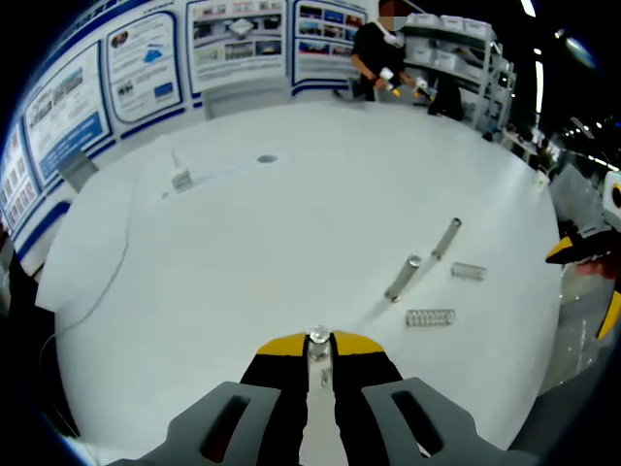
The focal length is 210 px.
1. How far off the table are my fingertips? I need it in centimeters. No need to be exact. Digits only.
5
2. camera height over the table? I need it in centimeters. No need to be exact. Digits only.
17
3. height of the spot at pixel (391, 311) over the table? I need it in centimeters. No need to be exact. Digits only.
0
